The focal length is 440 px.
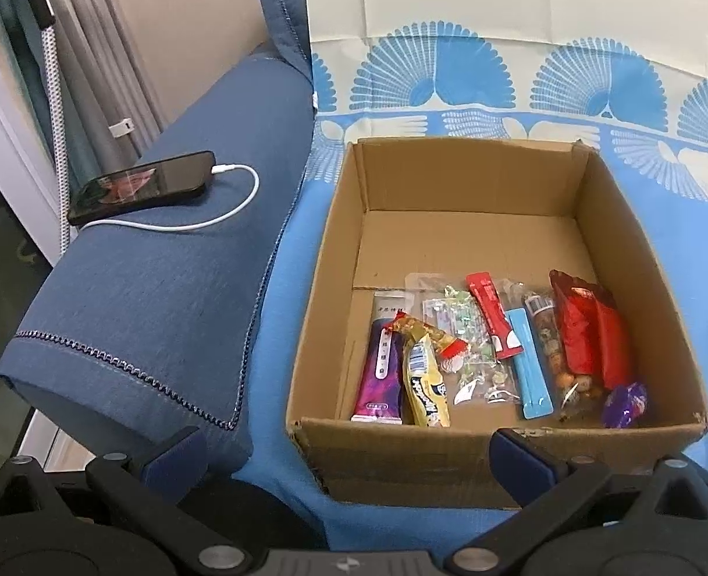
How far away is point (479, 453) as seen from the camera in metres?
0.237

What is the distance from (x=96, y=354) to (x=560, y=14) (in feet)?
2.547

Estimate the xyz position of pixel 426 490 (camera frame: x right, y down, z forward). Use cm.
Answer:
(5.3, 14.4, 28.5)

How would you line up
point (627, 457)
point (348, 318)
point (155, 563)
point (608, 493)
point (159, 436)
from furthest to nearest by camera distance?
point (348, 318) → point (159, 436) → point (627, 457) → point (608, 493) → point (155, 563)

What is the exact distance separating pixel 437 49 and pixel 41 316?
0.657 m

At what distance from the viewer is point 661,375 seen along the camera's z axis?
269 millimetres

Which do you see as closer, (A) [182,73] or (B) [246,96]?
(B) [246,96]

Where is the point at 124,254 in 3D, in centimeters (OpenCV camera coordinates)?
(-19.9, -3.3, 33.9)

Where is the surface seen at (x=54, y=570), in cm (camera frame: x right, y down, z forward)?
(-4.5, 4.1, 4.3)

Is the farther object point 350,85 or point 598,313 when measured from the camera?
point 350,85

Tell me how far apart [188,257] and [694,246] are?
2.011 ft

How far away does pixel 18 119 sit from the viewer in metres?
0.725

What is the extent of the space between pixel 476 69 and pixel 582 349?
1.669ft

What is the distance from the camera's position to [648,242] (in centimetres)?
30.6

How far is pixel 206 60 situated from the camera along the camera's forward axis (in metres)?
0.889

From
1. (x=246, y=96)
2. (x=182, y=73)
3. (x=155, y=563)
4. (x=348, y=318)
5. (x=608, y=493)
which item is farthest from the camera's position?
(x=182, y=73)

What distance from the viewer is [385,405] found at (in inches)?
13.07

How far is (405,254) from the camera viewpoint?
469mm

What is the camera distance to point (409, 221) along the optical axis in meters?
0.507

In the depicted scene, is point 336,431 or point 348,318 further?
point 348,318

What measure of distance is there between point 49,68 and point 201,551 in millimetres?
808

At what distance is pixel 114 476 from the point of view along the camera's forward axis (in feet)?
0.255

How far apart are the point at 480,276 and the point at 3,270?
3.808 ft
